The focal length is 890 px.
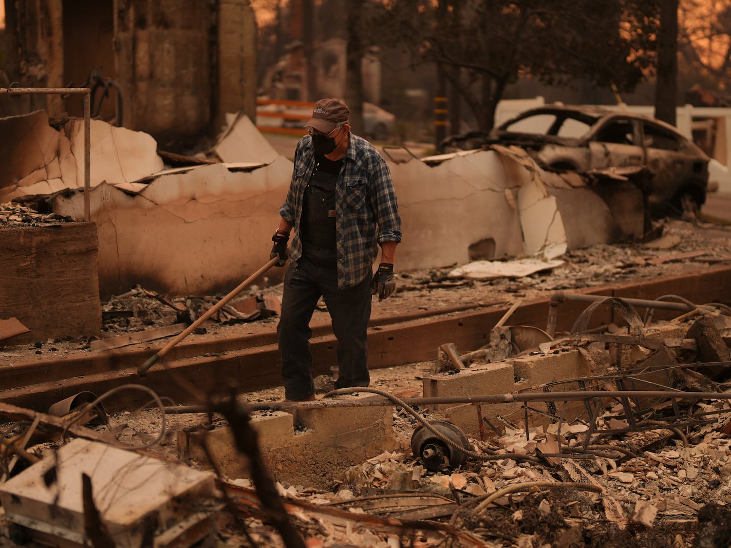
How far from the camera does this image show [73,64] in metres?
13.1

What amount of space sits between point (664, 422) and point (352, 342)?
2054 millimetres

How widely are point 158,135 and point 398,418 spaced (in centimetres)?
681

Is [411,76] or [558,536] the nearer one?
[558,536]

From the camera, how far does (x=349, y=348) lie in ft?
17.7

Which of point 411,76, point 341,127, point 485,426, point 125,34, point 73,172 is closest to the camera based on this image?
point 341,127

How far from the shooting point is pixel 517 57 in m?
14.2

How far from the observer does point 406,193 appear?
9.60m

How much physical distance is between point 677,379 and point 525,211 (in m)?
4.75

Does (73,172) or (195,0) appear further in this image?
(195,0)

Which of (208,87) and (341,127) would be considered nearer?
(341,127)

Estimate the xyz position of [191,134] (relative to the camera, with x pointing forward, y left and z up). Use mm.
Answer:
(11679, 2301, 1840)

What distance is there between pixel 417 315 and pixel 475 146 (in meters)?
5.15

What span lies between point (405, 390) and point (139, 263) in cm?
277

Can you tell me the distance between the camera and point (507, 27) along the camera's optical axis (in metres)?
14.1

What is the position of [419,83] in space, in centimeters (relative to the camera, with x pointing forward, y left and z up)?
(3940, -240, 845)

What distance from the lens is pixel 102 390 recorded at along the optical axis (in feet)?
18.9

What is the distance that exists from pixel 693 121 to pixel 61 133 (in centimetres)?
1950

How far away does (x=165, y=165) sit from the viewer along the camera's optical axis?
871 centimetres

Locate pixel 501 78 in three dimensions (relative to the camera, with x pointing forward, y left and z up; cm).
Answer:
(1416, -216, 312)

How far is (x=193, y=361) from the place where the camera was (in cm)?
626

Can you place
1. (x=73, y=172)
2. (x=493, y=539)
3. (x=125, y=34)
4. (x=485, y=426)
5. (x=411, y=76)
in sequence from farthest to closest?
(x=411, y=76)
(x=125, y=34)
(x=73, y=172)
(x=485, y=426)
(x=493, y=539)

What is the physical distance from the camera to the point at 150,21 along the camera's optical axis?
36.4 ft
